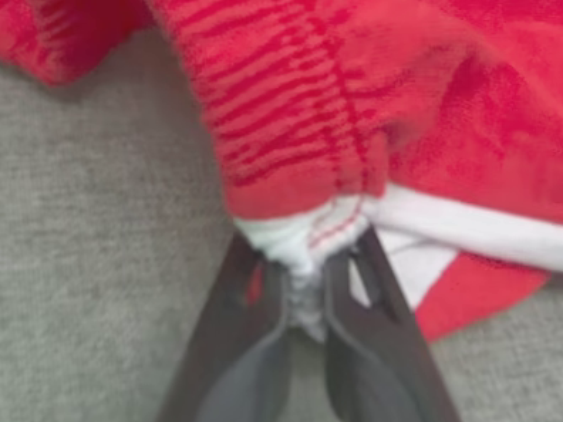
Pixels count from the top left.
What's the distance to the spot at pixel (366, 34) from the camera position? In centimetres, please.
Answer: It's roughly 9.2 centimetres from the lens.
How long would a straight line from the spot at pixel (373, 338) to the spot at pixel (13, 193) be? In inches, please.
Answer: 2.6 inches or so.
